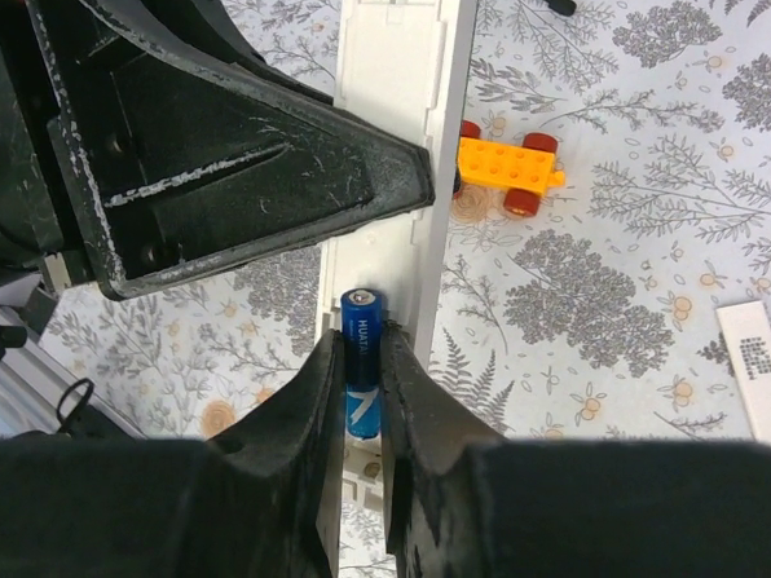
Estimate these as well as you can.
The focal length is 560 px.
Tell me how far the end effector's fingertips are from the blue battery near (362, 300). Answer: The blue battery is located 1.5 cm from the end effector's fingertips.
